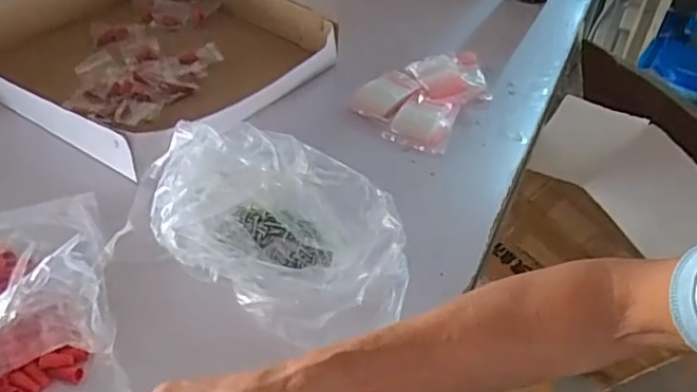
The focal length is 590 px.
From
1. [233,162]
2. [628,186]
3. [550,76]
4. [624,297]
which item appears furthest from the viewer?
[628,186]

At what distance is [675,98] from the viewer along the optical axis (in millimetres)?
1257

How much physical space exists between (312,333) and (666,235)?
834 mm

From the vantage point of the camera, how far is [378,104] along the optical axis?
751 mm

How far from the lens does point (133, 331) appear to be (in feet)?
1.713

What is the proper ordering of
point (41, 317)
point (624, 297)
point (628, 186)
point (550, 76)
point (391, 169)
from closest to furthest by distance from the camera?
1. point (624, 297)
2. point (41, 317)
3. point (391, 169)
4. point (550, 76)
5. point (628, 186)

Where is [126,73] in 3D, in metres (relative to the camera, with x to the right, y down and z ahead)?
(-0.275, -0.151, 0.788)

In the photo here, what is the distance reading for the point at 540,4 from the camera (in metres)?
1.061

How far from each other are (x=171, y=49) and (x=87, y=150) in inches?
10.05

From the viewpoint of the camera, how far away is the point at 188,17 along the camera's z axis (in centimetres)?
93.6

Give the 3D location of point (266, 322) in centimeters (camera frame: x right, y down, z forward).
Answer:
(-6.7, 10.8, 49.9)

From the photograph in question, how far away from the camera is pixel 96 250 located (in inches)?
22.94

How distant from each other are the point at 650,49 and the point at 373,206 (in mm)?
2155

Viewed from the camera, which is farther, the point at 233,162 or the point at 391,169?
the point at 391,169

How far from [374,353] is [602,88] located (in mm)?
989

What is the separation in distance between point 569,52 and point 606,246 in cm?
38.8

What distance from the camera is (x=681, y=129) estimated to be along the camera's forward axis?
1.206 m

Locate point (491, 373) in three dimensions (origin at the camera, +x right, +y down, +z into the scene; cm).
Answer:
(9.7, 12.0, 38.4)

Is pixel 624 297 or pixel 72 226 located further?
pixel 72 226

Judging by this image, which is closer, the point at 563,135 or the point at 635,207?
the point at 563,135

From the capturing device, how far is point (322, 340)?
48.6 centimetres

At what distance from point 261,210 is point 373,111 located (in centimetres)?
22.4

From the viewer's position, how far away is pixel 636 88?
1.222 metres
